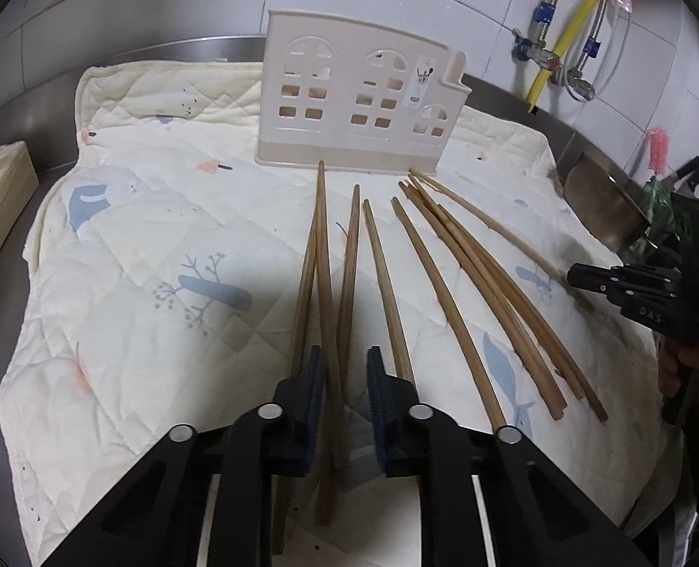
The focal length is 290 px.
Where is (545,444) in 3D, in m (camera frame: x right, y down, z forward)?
(0.122, 0.100, 0.131)

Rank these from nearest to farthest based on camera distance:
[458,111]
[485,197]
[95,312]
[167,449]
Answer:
1. [167,449]
2. [95,312]
3. [458,111]
4. [485,197]

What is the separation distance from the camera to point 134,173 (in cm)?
19.3

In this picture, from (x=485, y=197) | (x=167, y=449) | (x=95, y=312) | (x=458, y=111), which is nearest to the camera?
(x=167, y=449)

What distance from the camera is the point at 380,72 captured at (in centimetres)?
18.9

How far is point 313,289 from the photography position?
17.1 cm

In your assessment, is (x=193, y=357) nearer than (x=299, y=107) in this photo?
Yes

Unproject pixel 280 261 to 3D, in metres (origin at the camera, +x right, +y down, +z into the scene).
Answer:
(-0.043, -0.014, 0.179)

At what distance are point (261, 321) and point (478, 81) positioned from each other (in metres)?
0.43

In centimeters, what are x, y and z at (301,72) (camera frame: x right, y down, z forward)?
(-3.6, -16.3, 18.1)

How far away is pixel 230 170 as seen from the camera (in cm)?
22.6

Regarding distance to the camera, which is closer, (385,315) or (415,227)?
(385,315)

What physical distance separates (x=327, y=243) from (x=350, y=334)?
68 mm

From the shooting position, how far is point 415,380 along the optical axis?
0.15 meters

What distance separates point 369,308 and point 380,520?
0.383ft

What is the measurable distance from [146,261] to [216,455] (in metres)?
0.14

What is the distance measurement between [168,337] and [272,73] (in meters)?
0.20

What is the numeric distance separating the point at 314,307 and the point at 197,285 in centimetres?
7.0

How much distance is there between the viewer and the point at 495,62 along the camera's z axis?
31.8 cm

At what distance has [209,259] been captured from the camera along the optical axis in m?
0.17

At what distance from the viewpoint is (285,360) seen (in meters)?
0.14

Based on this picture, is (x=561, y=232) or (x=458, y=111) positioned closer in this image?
(x=458, y=111)

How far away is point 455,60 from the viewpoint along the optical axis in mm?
225
